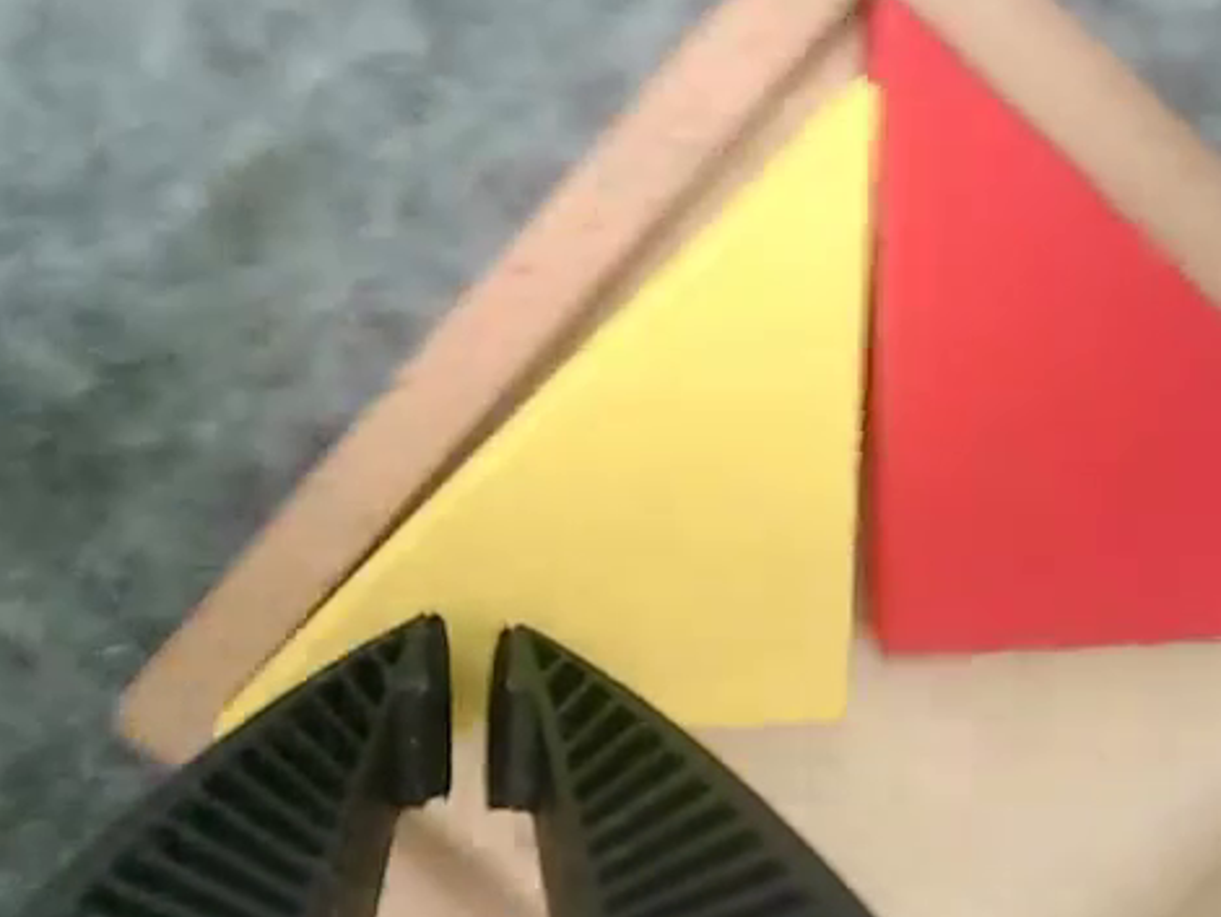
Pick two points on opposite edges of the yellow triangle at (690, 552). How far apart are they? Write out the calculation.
True span ~ 4.9 cm
Edge pixels: (531, 396), (845, 703)
Apparent span = sqrt((845 - 531)**2 + (703 - 396)**2) = 439 px
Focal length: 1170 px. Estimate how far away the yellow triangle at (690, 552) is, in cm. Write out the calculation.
Depth = focal length * true span / apparent span = 1170 * 4.9 / 439 = 13.1 cm
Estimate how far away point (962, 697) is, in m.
0.141
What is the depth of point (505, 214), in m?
0.136
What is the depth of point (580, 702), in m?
0.112
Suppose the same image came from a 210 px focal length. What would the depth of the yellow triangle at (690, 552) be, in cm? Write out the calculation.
Depth = focal length * true span / apparent span = 210 * 4.9 / 439 = 2.3 cm
